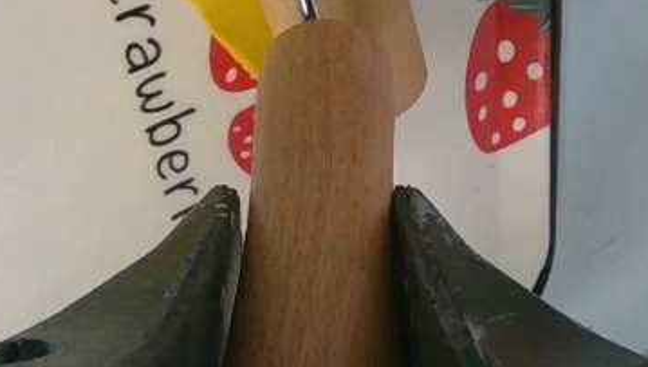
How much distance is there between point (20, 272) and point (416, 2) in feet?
0.51

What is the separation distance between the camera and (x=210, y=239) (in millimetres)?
116

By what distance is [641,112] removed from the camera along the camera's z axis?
0.40 m

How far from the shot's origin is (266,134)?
0.450 feet

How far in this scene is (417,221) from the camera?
0.12 metres

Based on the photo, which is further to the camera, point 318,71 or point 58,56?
point 58,56

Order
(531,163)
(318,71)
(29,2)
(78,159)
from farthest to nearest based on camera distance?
(531,163) → (78,159) → (29,2) → (318,71)

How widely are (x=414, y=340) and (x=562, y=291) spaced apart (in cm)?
33.1

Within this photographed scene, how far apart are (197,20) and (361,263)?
127 mm

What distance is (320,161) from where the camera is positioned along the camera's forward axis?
130 mm

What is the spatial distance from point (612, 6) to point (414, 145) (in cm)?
12.5

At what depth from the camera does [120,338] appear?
0.08m

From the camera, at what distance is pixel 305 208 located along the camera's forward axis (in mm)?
123

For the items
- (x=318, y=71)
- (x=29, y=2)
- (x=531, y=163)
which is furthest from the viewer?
(x=531, y=163)

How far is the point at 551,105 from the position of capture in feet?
1.08

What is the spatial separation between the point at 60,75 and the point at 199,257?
117 millimetres

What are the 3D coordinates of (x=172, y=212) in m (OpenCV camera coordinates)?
(-0.048, 0.009, 0.246)

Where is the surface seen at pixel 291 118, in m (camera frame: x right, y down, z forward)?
(-0.006, -0.012, 0.136)

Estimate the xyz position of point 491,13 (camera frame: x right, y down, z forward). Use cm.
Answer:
(6.5, -6.6, 29.7)

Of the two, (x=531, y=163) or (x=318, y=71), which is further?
(x=531, y=163)

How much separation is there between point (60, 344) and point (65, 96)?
5.66 inches

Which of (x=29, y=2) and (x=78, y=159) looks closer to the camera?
(x=29, y=2)

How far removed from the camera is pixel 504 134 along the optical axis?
13.00 inches
